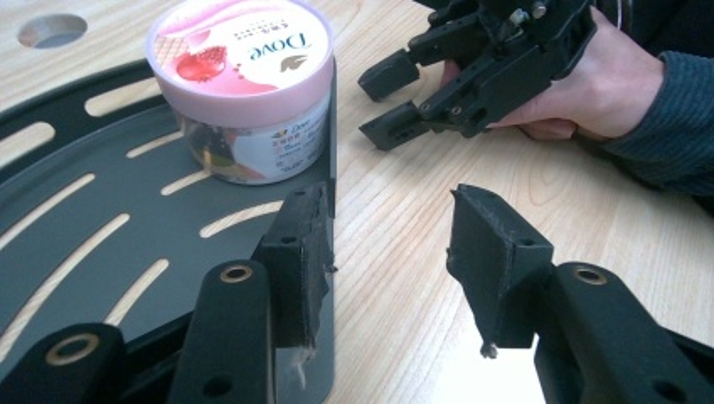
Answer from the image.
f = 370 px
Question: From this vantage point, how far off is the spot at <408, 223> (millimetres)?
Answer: ~222 millimetres.

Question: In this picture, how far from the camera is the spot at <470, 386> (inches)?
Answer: ~6.8 inches.

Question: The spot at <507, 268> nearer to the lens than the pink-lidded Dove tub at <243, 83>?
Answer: Yep.

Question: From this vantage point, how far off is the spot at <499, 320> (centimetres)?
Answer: ~7.8 centimetres.

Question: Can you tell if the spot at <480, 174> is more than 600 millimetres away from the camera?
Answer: Nope.

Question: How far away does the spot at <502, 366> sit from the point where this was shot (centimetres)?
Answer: ~18.0 centimetres.

